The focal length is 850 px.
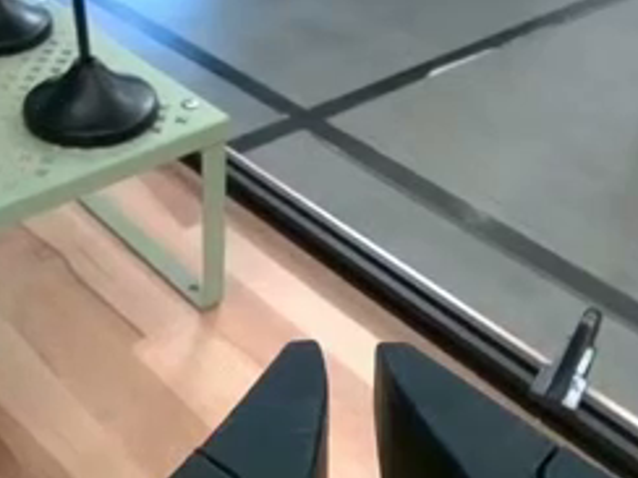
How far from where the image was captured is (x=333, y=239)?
0.57 meters

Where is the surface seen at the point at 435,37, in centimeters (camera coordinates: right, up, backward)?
(37.8, 65.8, -279.9)

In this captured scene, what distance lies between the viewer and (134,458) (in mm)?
434

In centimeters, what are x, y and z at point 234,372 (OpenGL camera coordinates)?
(-4.9, -7.6, -48.5)

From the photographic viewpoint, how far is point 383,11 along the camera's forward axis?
2.94 m

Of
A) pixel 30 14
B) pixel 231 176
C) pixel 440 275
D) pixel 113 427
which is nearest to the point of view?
pixel 113 427

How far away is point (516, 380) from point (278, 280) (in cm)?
16.4

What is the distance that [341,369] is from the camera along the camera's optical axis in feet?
1.62

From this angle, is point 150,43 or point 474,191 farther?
point 150,43

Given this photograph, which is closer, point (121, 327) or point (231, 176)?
point (121, 327)

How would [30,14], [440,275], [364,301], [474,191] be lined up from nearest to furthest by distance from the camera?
[30,14]
[364,301]
[440,275]
[474,191]

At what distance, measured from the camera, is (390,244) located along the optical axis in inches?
76.51

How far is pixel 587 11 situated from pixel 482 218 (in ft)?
4.50

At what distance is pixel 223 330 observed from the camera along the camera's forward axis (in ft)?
1.68

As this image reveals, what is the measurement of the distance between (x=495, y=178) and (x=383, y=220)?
35.7cm

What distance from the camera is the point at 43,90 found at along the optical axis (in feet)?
1.39

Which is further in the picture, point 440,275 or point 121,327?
point 440,275

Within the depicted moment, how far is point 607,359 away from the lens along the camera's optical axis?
1693 millimetres

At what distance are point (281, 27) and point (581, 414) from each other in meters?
2.49

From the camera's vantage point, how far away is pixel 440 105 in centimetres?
244.7

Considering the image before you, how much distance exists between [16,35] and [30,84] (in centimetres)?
4.9

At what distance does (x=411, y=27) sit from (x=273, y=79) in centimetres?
59.6

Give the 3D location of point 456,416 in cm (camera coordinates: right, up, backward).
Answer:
(1.3, -1.7, -8.2)
